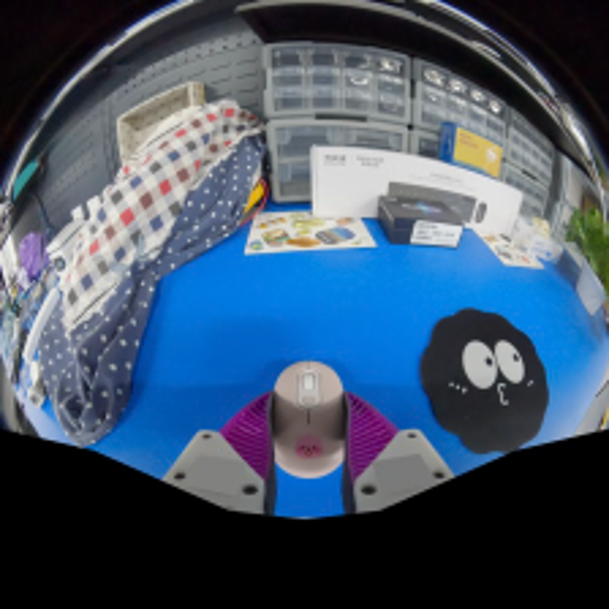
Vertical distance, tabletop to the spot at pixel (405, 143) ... 16.1 cm
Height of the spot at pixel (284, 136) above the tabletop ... 16.1 cm
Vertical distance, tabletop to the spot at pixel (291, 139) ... 15.5 cm
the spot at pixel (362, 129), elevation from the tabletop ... 18.0 cm
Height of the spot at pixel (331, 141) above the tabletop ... 14.9 cm
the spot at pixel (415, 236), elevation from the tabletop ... 1.8 cm
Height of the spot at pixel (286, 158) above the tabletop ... 11.4 cm
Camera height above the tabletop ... 20.6 cm
